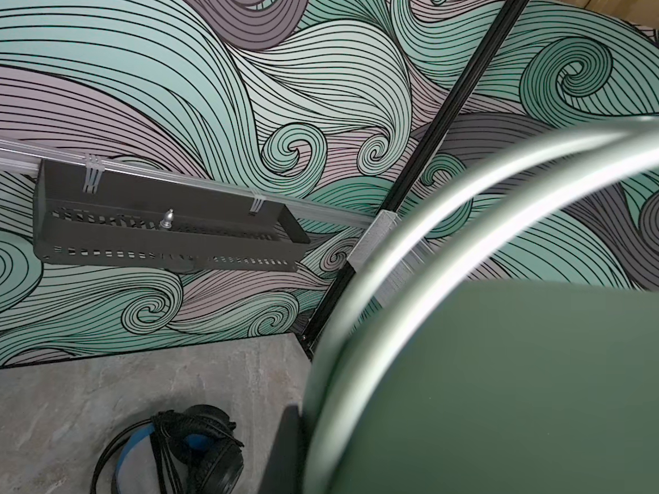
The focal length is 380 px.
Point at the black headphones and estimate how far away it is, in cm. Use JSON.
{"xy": [177, 463], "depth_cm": 65.1}
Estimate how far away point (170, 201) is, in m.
0.620
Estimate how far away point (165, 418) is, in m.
0.651
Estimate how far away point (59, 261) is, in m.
0.465
